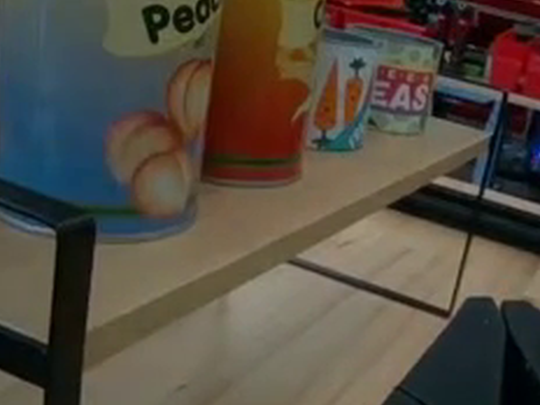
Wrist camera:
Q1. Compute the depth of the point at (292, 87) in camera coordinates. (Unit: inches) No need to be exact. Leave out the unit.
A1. 13

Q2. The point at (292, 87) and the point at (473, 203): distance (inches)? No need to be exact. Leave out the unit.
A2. 21

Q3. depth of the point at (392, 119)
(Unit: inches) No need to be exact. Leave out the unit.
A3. 18

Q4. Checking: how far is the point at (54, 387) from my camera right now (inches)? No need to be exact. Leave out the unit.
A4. 8

